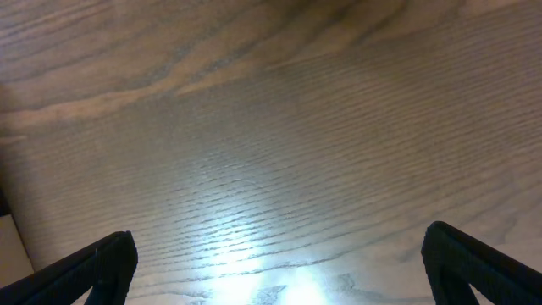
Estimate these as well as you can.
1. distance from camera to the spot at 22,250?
Roughly 25.1 centimeters.
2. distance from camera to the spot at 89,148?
Roughly 23.3 centimeters.
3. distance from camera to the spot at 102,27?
Roughly 21.6 centimeters.
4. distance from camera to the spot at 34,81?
Roughly 22.7 centimeters.
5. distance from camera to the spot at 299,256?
Roughly 23.3 centimeters.
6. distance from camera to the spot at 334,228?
Roughly 22.7 centimeters.
